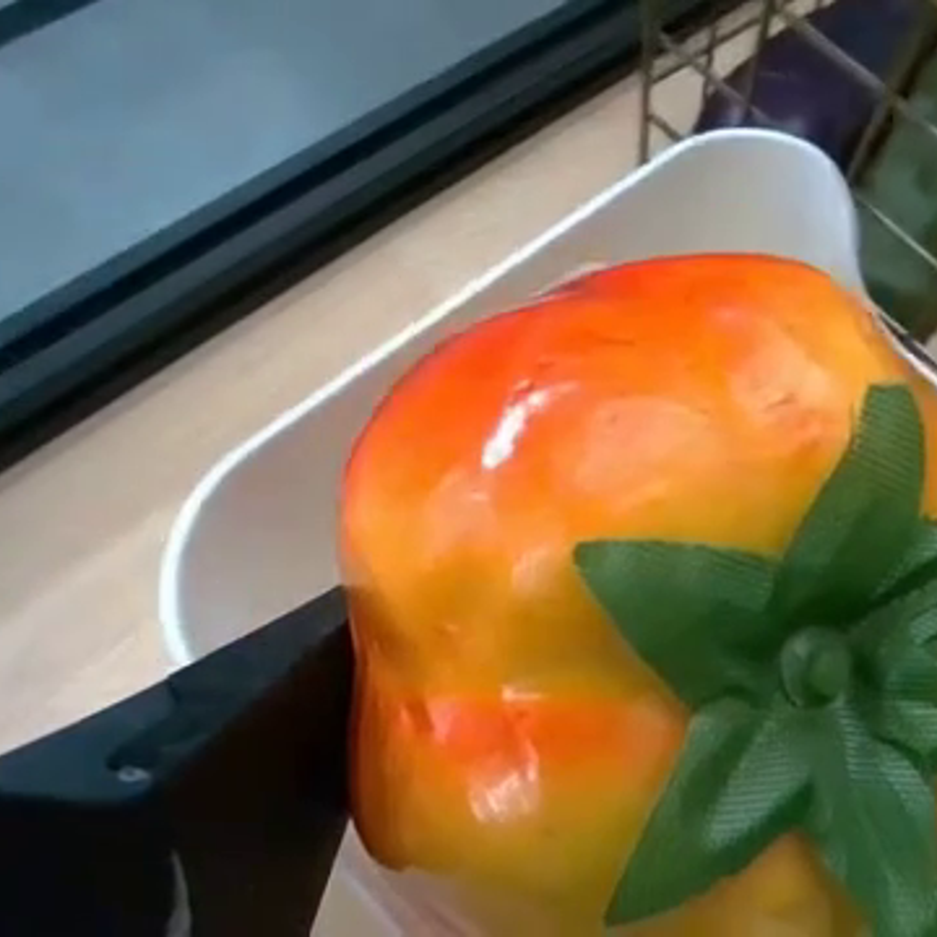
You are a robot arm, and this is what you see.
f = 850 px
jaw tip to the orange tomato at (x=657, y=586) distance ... 1.9 in
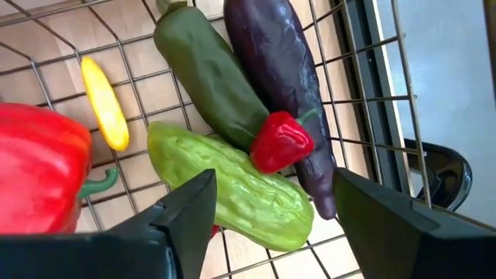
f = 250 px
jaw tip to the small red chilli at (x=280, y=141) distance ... 1.4 in
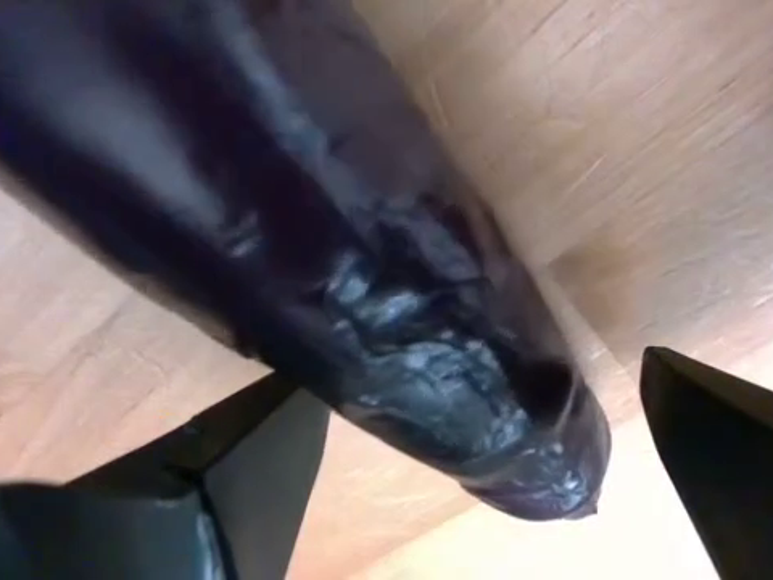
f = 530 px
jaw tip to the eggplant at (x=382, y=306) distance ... 1.9 in
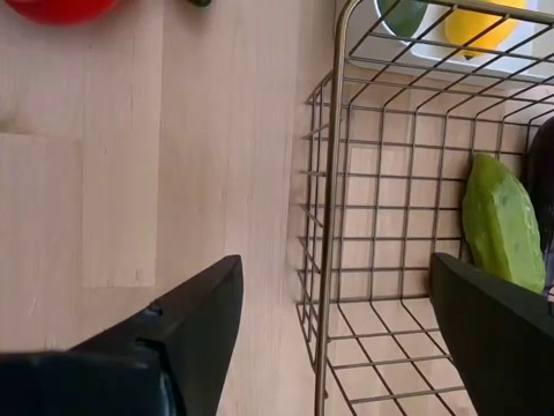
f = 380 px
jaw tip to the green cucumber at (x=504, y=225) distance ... 9.0 in
